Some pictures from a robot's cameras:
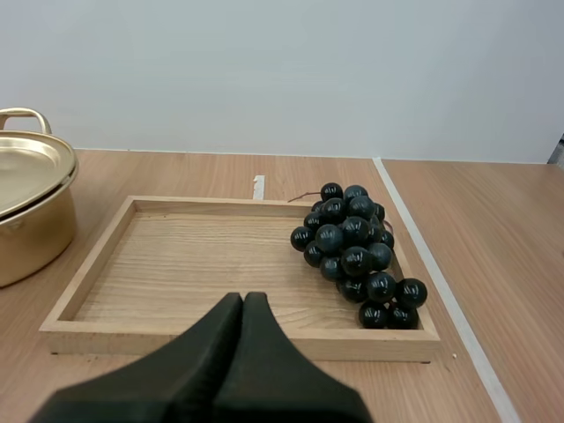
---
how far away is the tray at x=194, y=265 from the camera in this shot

29.1 centimeters.

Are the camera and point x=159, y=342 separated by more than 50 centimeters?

No.

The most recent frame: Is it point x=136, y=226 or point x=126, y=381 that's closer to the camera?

Point x=126, y=381.

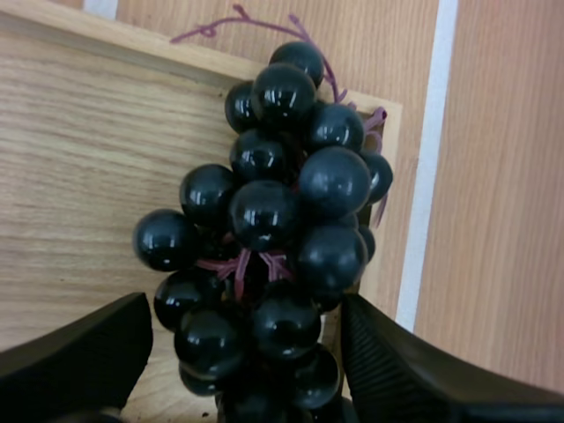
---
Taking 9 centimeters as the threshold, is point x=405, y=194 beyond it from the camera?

Yes.

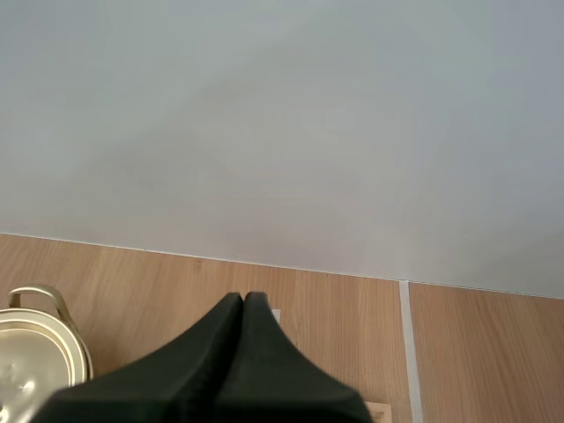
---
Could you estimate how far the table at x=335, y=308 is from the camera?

43.0 centimeters.

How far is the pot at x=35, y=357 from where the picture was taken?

32.1 centimeters.

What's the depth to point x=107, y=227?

42.8 centimeters.

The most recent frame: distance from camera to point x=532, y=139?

24.6 centimeters.

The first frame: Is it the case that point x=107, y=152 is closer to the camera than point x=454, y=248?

No.

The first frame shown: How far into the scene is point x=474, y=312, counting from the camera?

27.3 centimeters.

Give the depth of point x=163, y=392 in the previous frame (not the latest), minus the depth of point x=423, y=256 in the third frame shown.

-25.8 centimeters.

